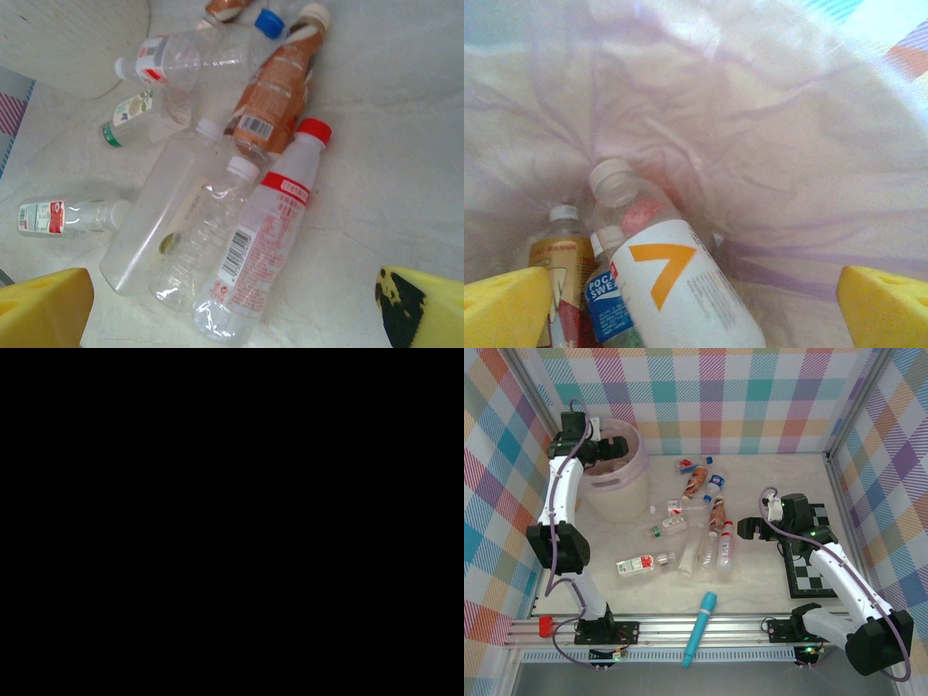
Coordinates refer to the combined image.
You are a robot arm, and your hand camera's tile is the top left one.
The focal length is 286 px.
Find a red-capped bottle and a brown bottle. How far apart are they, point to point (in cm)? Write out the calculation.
Red-capped bottle: at (271, 218), depth ≈ 22.8 cm
Brown bottle: at (279, 102), depth ≈ 24.8 cm
Offset across the image ≈ 9.9 cm
Depth offset = 24.8 − 22.8 = 2.0 cm
Straight-line distance = √(offset across the image² + depth offset²) = √(9.9² + 2.0²) = 10.1 cm
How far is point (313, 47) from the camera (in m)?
0.271
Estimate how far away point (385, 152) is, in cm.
24.5
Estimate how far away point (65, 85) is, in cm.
46.1
